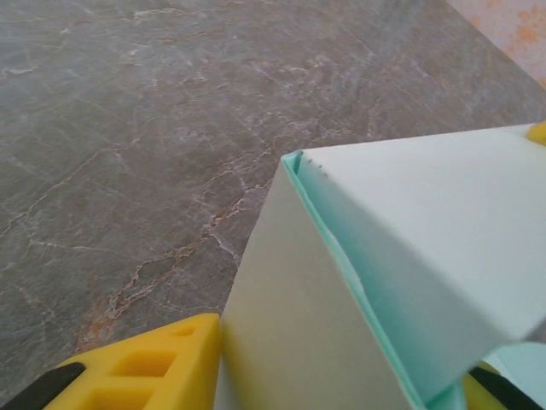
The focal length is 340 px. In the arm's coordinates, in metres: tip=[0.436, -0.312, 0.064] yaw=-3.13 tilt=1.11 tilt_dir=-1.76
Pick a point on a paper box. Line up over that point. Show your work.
Paper box: at (393, 265)
Spot straight below the gripper: (273, 330)
Error right in the picture ~ -0.001 m
Error up in the picture ~ -0.004 m
Picture right, in the arm's axes = (cos(yaw), sin(yaw)) = (cos(-3.13), sin(-3.13)) = (-1.000, -0.012)
Picture up, in the arm's axes = (-sin(yaw), cos(yaw)) = (0.012, -1.000)
Move = error right * picture right + error up * picture up = -0.001 * (-1.000, -0.012) + (-0.004) * (0.012, -1.000) = (0.001, 0.004) m
Goal = tip + move = (0.436, -0.312) + (0.001, 0.004) = (0.437, -0.308) m
Distance to move = sqrt(0.001**2 + 0.004**2) = 0.004 m
Already lined up (within 0.02 m)? 0.004 < 0.02, so yes
